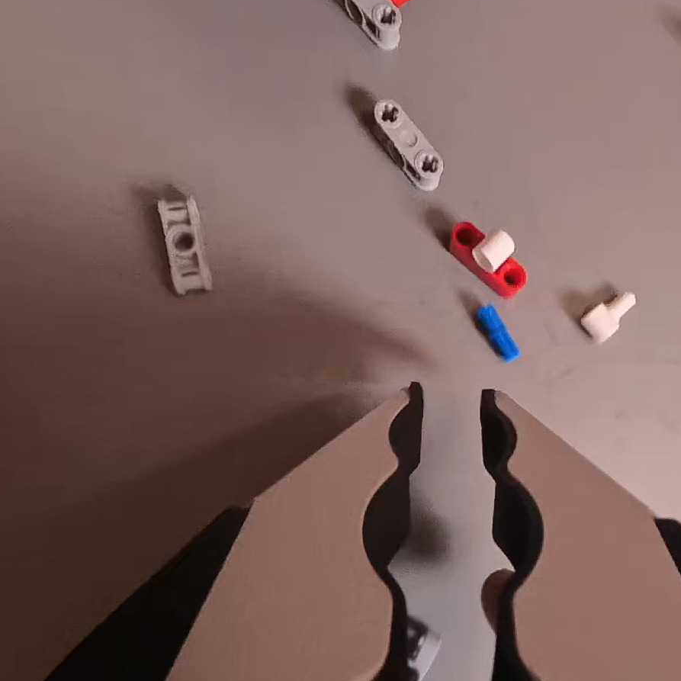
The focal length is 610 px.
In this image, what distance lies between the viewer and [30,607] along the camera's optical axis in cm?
15.5

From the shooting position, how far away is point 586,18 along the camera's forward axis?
18.5cm

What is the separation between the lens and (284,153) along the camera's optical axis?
178 millimetres

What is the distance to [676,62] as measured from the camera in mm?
181

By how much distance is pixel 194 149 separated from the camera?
0.584 feet

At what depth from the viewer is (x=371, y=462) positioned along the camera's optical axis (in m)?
0.105

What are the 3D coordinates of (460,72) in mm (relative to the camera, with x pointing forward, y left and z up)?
(182, -36, 71)

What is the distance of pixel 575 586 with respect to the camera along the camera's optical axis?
73 millimetres

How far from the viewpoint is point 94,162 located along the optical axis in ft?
0.583

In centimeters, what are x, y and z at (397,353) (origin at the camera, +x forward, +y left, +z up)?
(16.6, -1.7, -0.5)

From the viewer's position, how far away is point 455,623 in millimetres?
150
